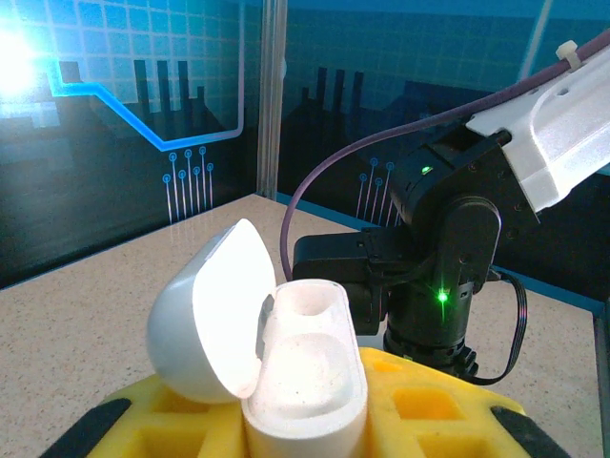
**Question:** what is distance between the spot at pixel (267, 332) and the spot at pixel (72, 52)
Measure in meters. Number only.
**Answer:** 0.61

**Question:** How far apart, point to point, are the spot at pixel (468, 128) and the spot at pixel (458, 239)? Measure in meters. Number only.
**Answer:** 0.08

**Question:** Estimate the distance from the camera to the spot at pixel (468, 128). Measure in meters. Number only.
**Answer:** 0.23

